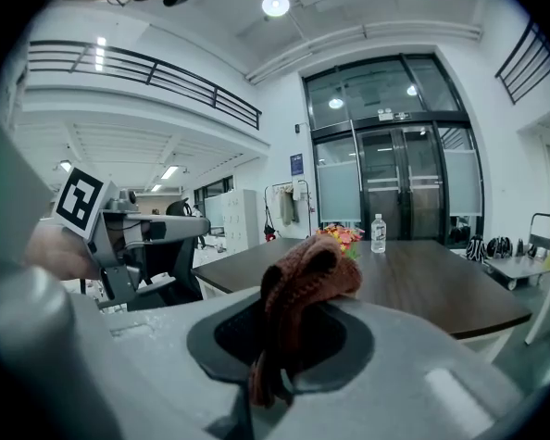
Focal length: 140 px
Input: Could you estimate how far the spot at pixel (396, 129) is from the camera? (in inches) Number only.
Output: 71.3
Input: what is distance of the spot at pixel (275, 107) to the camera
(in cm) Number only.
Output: 295.4
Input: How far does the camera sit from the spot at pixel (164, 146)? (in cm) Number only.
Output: 243.0
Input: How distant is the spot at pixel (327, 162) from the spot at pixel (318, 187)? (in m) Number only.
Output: 0.587
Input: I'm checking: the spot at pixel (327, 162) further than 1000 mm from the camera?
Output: Yes.
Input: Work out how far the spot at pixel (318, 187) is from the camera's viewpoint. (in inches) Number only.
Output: 115.5
